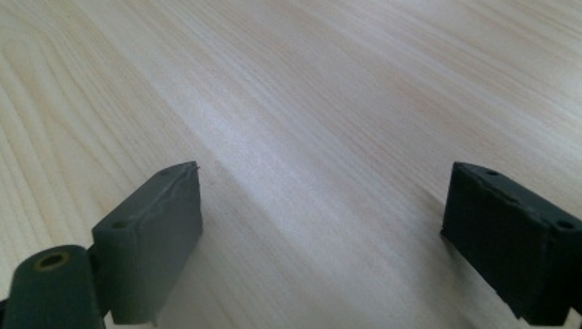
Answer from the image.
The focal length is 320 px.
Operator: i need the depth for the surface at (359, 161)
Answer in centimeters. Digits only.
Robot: 11.4
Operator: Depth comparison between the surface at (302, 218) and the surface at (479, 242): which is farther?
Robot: surface at (302, 218)
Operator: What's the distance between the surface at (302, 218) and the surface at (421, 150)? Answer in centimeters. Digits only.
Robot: 5.1
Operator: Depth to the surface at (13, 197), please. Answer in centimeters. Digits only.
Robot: 11.0
